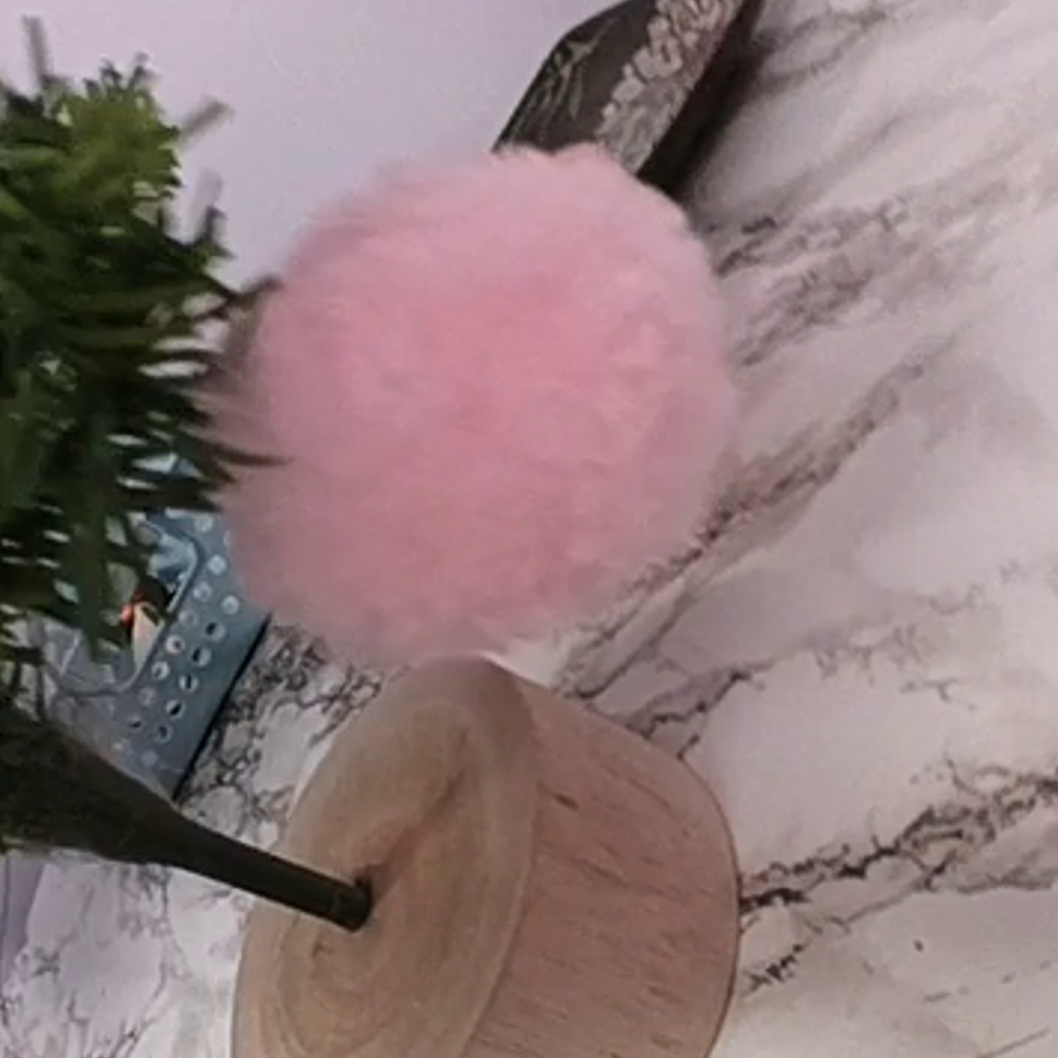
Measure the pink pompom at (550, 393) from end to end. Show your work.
Physical span ≈ 5.1 cm
Endpoints: (229, 440), (728, 368)
Span in pixels = √((728 - 229)² + (440 - 368)²) = 504 px
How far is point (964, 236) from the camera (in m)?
0.199
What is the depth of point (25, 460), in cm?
9.7
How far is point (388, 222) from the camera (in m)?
0.095
